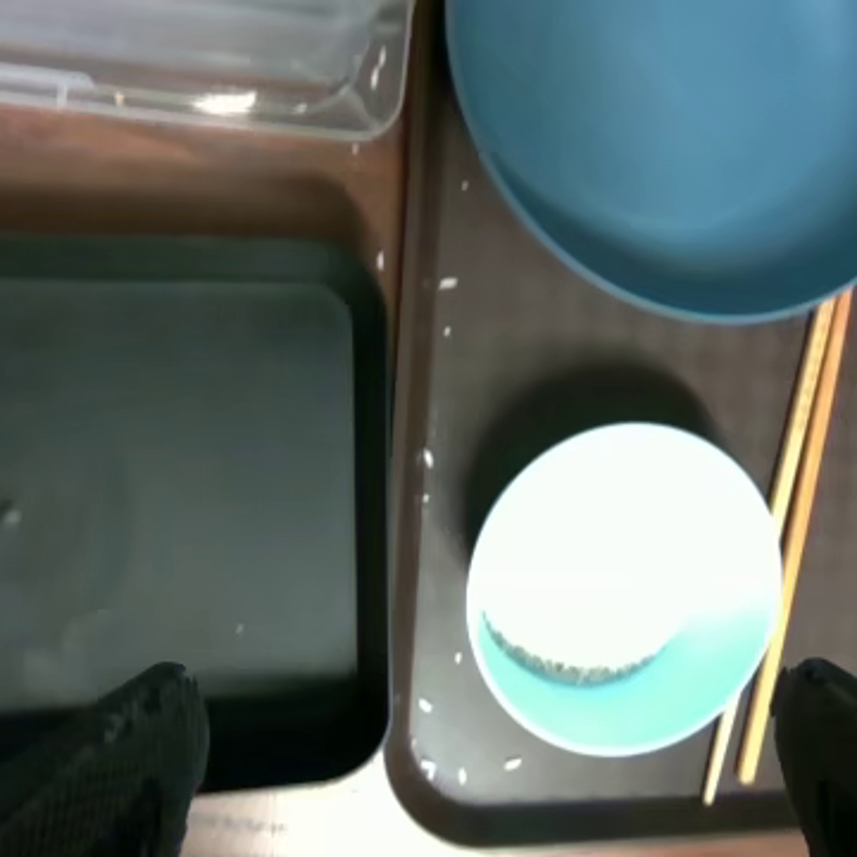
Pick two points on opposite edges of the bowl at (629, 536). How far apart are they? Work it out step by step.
Actual size ~ 12.6 cm
Opposite edges: (623, 424), (623, 755)
Apparent size = 755 - 424 = 331 px
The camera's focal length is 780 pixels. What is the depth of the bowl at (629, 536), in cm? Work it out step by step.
Depth = focal length * actual size / apparent size = 780 * 12.6 / 331 = 29.7 cm
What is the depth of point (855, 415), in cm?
34.4
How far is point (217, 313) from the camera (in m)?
0.285
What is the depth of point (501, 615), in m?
0.306
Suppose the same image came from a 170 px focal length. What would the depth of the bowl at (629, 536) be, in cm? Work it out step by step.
Depth = focal length * actual size / apparent size = 170 * 12.6 / 331 = 6.5 cm
